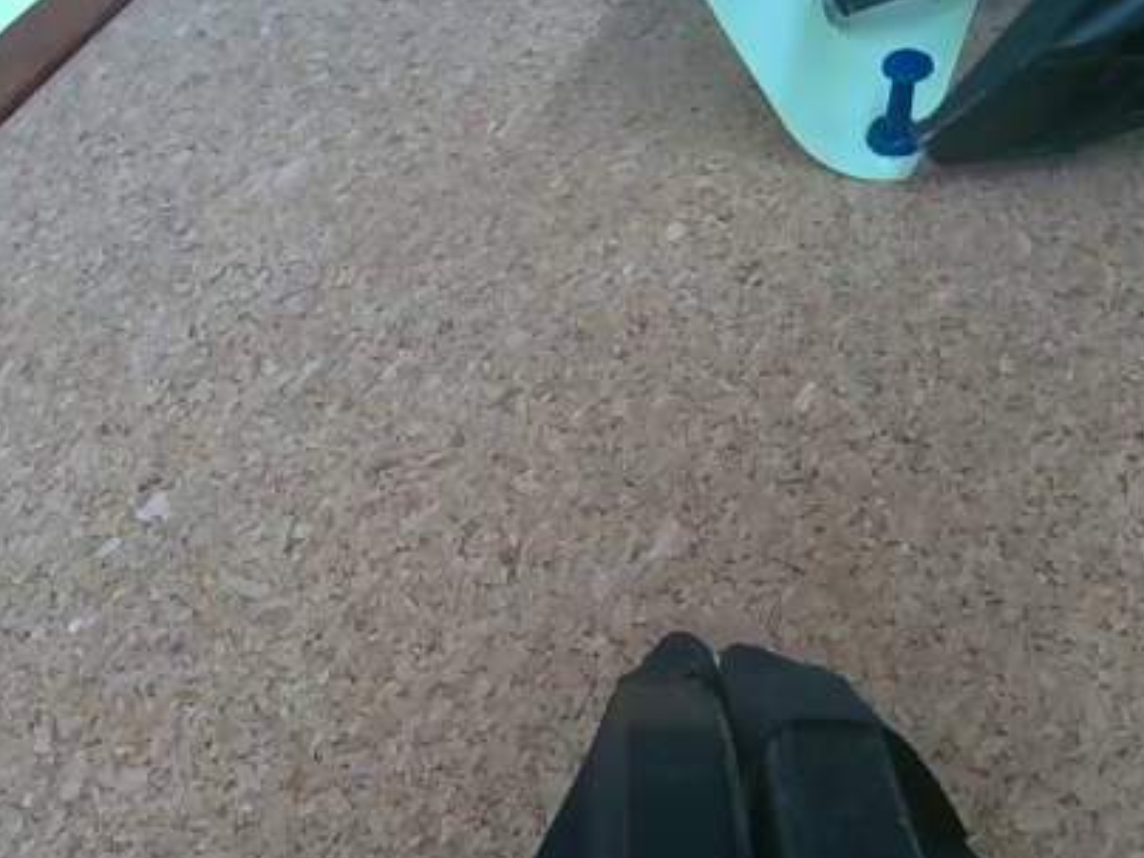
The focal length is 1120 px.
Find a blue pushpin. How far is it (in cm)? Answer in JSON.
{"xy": [910, 66], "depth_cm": 14.6}
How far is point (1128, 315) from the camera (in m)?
0.129
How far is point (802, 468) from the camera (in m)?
0.122
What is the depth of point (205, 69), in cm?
19.3
